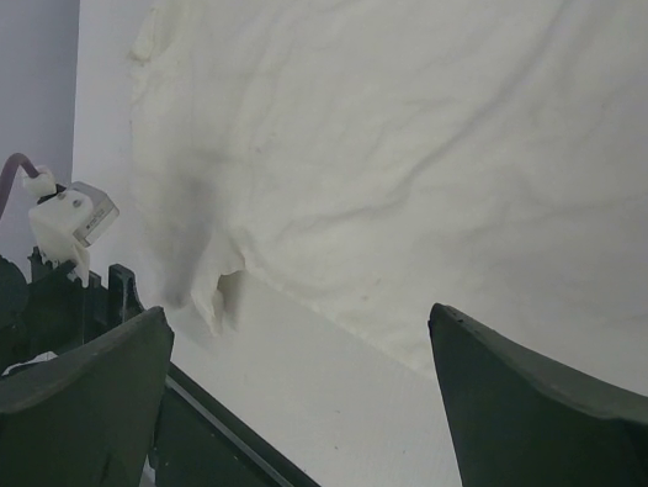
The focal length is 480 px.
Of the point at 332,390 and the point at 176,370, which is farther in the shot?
the point at 176,370

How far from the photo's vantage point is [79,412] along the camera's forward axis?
0.085 m

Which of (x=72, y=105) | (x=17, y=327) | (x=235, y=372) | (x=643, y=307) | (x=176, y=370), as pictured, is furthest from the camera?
(x=72, y=105)

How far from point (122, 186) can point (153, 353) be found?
53.2 centimetres

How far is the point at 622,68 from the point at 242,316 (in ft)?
1.101

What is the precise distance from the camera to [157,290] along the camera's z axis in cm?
55.2

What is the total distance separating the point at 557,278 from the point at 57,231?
333mm

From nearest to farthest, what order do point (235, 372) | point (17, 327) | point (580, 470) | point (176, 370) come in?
point (580, 470)
point (17, 327)
point (235, 372)
point (176, 370)

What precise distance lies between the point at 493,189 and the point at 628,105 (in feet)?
0.239

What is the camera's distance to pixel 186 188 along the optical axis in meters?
0.495

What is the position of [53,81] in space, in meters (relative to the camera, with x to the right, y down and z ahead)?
(-0.431, -0.257, 0.753)

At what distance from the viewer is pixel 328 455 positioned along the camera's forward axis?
14.62 inches

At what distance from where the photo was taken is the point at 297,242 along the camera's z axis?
0.384m

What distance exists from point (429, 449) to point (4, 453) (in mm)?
288

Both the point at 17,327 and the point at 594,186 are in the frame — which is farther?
the point at 17,327

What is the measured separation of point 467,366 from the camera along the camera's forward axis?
117 mm

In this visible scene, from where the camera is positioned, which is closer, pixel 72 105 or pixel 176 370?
pixel 176 370

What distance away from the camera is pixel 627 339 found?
230mm

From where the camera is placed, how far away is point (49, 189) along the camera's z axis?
36.2 centimetres

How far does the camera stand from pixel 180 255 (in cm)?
50.7

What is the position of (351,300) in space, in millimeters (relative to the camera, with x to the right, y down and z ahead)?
(20, 41, 347)

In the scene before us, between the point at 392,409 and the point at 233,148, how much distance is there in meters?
0.263

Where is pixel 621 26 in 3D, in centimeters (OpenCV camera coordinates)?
(13.8, -10.1, 23.0)
